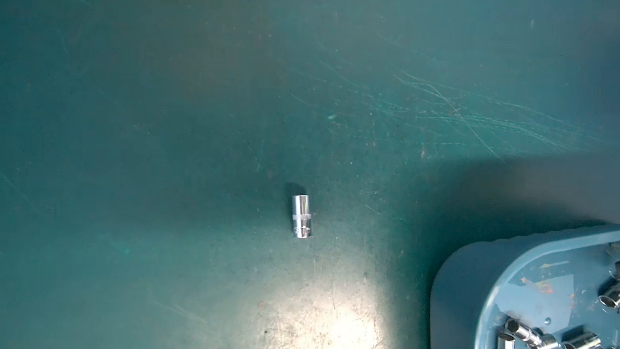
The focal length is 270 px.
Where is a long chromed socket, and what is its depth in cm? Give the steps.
Pixel: (301, 203)
Endpoints: (301, 195), (301, 238)
Apparent size = 238 − 195 = 43 px
True size ≈ 2.5 cm
Distance = focal length × true size / apparent size = 270 × 2.5 / 43 = 15.7 cm
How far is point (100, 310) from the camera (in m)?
0.156
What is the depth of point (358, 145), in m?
0.180
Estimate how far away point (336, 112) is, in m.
0.176
